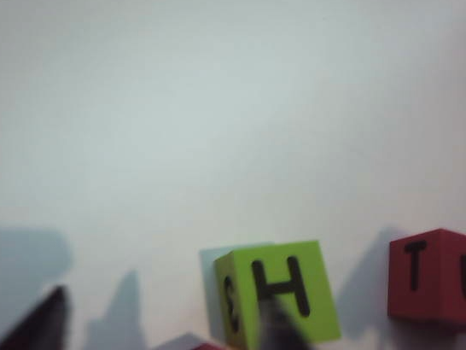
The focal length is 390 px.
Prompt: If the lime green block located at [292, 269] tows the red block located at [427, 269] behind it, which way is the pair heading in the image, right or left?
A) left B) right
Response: A

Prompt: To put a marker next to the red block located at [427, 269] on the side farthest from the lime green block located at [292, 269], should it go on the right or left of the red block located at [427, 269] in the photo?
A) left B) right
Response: B

